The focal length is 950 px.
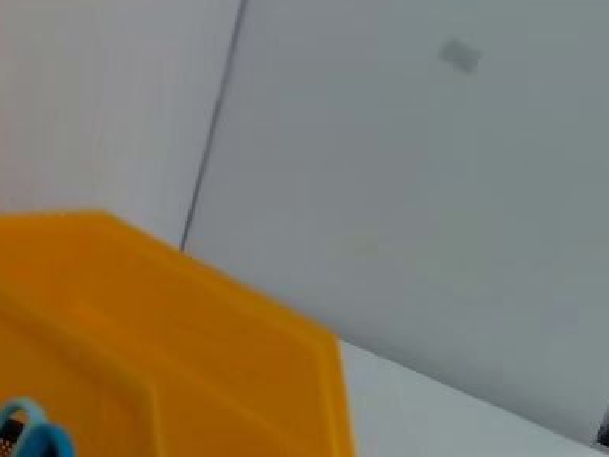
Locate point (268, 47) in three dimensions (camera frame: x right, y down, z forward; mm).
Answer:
(-32, -159, 838)

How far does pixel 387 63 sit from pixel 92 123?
262mm

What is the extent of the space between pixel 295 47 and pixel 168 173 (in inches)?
6.12

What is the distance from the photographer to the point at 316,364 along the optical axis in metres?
0.48

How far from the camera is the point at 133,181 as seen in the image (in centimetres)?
76.4

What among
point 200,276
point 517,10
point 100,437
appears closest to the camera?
point 100,437

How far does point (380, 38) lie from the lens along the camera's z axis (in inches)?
31.60

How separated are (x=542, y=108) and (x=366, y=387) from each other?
0.856 feet

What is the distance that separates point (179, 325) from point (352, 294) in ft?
1.07

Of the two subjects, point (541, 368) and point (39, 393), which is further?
point (541, 368)

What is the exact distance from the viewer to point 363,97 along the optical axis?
0.81 meters

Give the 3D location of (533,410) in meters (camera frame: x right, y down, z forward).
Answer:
(0.187, 0.150, 0.788)

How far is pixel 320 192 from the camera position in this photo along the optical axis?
32.87 inches

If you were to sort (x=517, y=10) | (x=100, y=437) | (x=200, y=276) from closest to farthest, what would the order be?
(x=100, y=437), (x=200, y=276), (x=517, y=10)

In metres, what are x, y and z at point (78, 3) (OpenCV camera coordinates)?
(-0.147, -0.146, 0.617)

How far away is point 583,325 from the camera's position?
0.77m

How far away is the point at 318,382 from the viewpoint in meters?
0.48

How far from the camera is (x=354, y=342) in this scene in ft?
2.73

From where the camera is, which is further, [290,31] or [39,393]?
[290,31]

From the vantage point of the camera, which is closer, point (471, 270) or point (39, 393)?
point (39, 393)

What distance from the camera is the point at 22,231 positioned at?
516mm

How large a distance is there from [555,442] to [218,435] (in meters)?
0.34

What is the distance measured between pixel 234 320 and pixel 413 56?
1.209 feet
